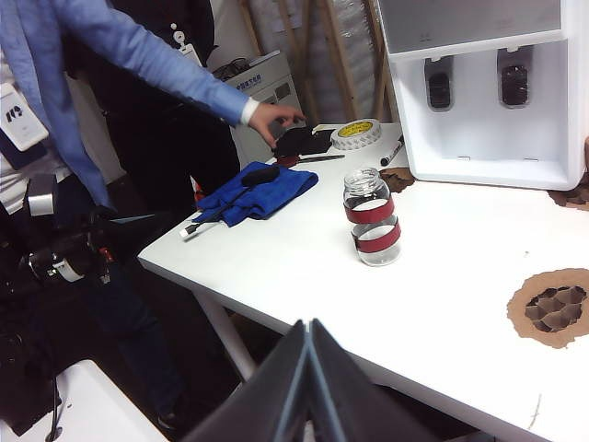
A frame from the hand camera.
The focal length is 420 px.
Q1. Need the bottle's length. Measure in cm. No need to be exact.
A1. 13

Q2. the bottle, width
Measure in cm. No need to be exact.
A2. 5

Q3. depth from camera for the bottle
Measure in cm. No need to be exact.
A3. 51

